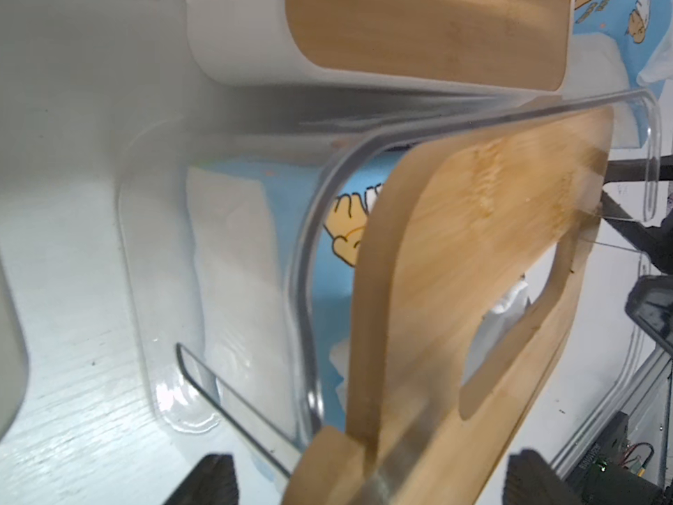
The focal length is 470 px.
Compare the depth of the spot at (179, 434) and the spot at (19, 212). Which is farther?

the spot at (179, 434)

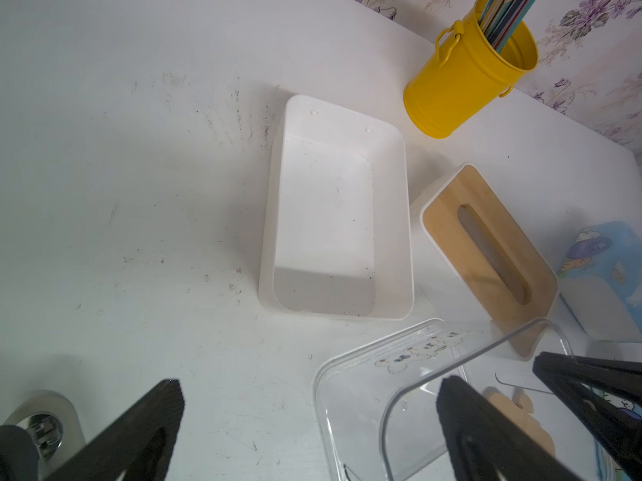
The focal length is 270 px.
Compare the depth of the spot at (585, 190) and the spot at (307, 291). Which is farther?

the spot at (585, 190)

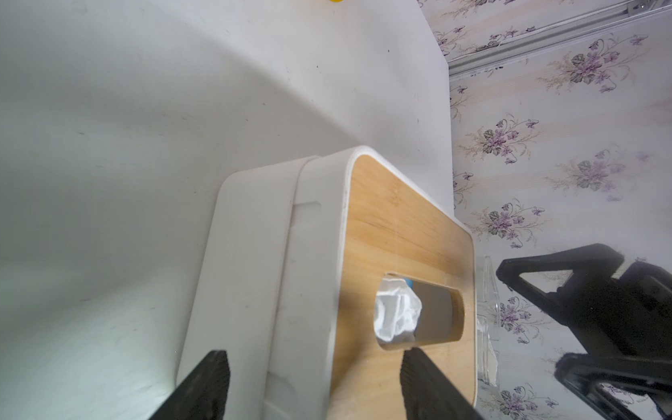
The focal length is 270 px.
Compare the depth of the spot at (64, 354) and the spot at (633, 351). Which is farther?

the spot at (633, 351)

